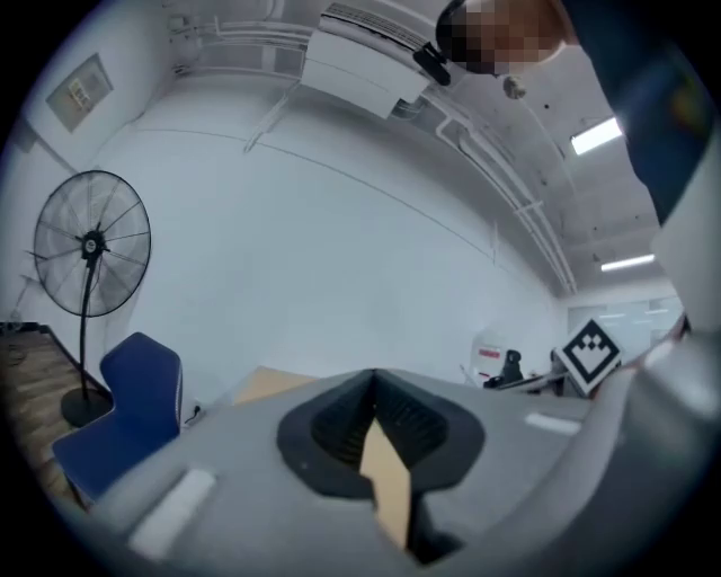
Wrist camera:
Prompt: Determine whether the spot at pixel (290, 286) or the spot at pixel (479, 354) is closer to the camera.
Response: That's the spot at pixel (290, 286).

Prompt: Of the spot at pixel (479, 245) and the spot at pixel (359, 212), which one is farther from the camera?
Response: The spot at pixel (479, 245) is farther.

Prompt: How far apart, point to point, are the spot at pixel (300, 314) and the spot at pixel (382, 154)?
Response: roughly 4.9 ft

